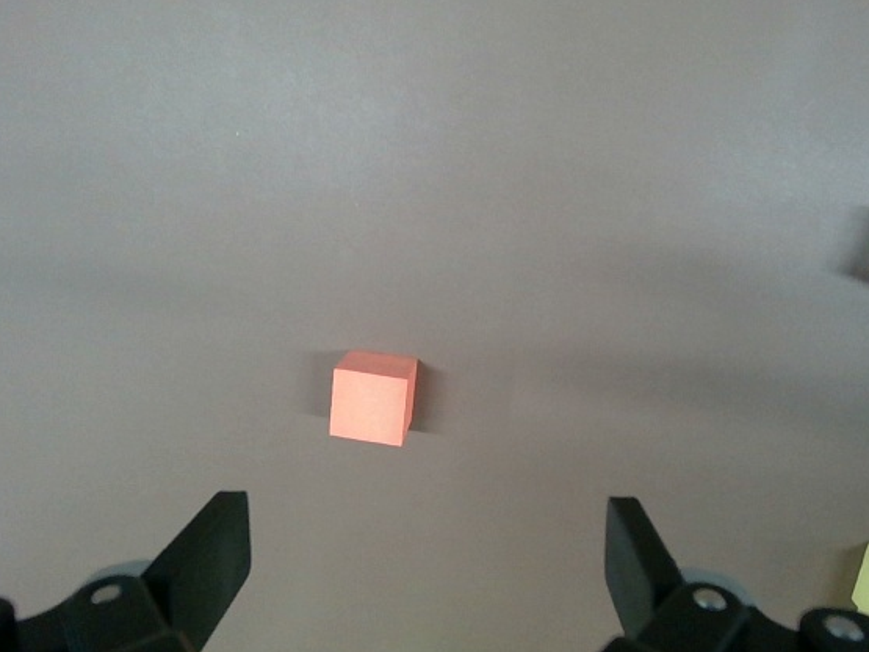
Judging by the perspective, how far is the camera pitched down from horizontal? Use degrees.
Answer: 75
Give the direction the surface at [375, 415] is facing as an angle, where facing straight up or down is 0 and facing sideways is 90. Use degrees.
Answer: 1
